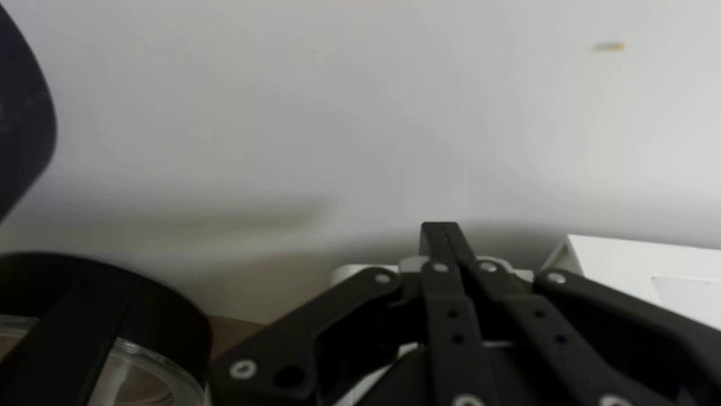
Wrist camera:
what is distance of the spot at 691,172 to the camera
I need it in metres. 0.181 metres
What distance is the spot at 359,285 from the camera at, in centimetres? 11.7 centimetres
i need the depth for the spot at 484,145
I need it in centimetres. 17.2 centimetres
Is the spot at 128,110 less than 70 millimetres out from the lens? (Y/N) N
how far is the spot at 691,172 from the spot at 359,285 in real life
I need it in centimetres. 16.3 centimetres
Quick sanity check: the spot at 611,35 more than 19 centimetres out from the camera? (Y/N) N
